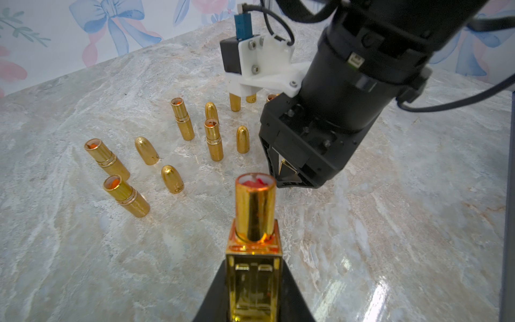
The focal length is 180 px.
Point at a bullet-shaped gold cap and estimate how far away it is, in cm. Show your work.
Location: (242, 132)
Edge pixels: (242, 125), (243, 153)
Apparent size = √((243 − 242)² + (153 − 125)²) = 28 px
True size ≈ 4.0 cm
Depth = focal length × true size / apparent size = 180 × 4.0 / 28 = 25.7 cm
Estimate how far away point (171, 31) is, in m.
0.50
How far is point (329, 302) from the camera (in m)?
0.17
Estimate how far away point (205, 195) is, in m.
0.23
